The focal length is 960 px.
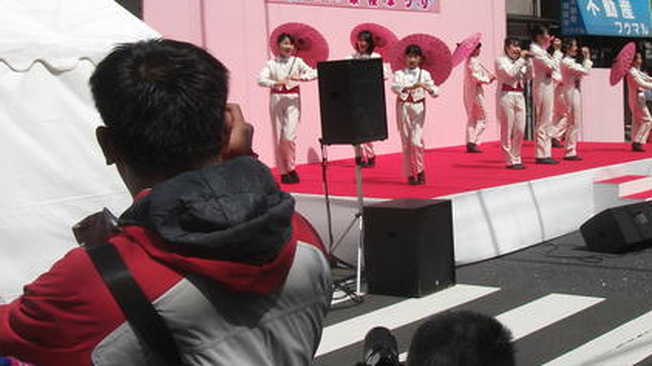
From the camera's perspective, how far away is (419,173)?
458 inches

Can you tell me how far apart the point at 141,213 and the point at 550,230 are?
945cm

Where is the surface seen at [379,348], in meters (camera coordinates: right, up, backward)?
(0.11, -0.35, -2.03)

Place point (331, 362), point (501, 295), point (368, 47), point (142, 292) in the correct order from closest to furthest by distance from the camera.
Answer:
point (142, 292) < point (331, 362) < point (501, 295) < point (368, 47)

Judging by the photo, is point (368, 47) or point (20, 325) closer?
point (20, 325)

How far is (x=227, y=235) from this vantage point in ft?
6.15

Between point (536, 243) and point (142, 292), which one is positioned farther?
point (536, 243)

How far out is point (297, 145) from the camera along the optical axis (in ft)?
46.6

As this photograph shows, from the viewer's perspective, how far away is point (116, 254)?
6.13 feet

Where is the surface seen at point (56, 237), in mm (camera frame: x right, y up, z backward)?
(-1923, -384, -7108)

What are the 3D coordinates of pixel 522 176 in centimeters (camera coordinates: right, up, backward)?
(235, 7, -1135)

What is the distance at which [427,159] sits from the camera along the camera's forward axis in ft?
48.8

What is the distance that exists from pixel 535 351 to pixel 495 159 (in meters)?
7.96

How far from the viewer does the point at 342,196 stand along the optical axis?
9.62 metres

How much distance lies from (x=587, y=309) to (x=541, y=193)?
3.18 meters

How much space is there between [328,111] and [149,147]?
6338 mm

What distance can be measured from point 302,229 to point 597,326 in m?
5.40

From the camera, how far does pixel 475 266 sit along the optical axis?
9.65 m

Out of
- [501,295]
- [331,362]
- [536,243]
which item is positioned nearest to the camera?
[331,362]

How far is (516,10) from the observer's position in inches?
850

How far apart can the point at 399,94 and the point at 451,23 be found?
5.52m

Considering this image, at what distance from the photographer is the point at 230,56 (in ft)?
43.5
